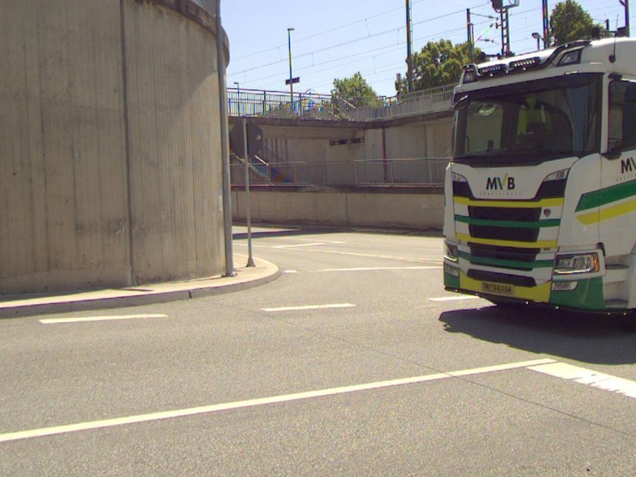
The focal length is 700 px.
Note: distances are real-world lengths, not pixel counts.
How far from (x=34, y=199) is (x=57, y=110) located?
1291 mm

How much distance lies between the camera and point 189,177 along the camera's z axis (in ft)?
42.4

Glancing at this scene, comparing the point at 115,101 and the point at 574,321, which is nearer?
the point at 574,321

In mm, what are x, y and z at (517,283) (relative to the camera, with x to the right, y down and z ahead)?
(2609, 552, 9401)

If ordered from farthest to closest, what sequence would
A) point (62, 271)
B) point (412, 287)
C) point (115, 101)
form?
point (412, 287)
point (115, 101)
point (62, 271)

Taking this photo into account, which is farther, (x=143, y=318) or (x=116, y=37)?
(x=116, y=37)

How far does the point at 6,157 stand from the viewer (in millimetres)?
9029

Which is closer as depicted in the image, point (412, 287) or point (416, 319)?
point (416, 319)

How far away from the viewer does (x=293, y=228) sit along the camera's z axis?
127ft

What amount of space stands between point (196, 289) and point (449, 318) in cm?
401

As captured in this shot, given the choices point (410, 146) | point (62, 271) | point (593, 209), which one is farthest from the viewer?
point (410, 146)

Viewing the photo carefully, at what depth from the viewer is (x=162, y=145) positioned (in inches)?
466

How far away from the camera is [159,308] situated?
9.69 m

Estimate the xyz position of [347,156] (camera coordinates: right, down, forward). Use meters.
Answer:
(1.63, -4.53, 39.90)

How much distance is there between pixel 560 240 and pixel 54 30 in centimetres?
741

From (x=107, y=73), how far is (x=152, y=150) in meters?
1.54

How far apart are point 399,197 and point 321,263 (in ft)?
54.4

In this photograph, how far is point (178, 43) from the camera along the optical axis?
1258cm

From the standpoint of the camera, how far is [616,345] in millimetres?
7753

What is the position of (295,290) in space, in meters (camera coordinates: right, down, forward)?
(-0.42, 0.89, 12.44)

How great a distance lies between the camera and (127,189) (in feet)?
35.9

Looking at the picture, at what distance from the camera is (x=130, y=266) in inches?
436

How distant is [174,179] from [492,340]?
664 centimetres
